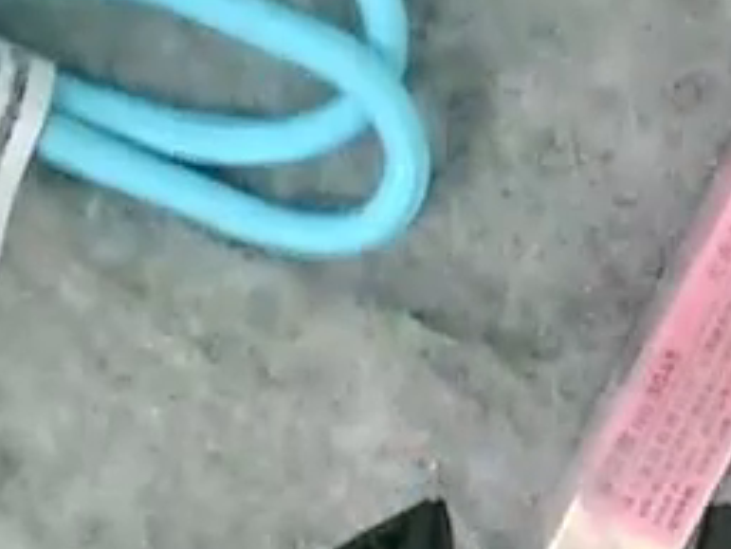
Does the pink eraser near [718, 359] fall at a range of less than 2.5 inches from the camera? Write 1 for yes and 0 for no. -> 0
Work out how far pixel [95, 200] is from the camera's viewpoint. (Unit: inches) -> 6.8 inches.
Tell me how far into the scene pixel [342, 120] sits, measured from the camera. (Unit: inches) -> 6.4 inches.
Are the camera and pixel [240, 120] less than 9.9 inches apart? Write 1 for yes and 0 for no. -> 1
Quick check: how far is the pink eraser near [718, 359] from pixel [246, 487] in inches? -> 2.6 inches.
